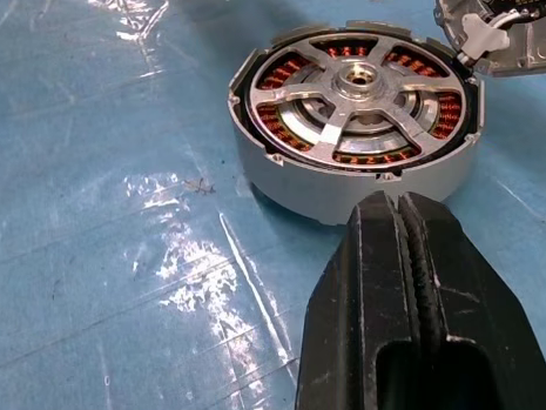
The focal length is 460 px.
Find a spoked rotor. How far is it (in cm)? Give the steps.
Position in the image: (352, 98)
Opposite edges: (239, 146), (483, 87)
Apparent span = sqrt((483 - 239)^2 + (146 - 87)^2) = 251 px
Physical span: about 9.1 cm
Depth = focal length * physical span / apparent span = 460 * 9.1 / 251 = 16.7 cm
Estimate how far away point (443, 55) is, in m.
0.187
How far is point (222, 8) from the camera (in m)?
0.273
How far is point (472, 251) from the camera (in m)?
0.075
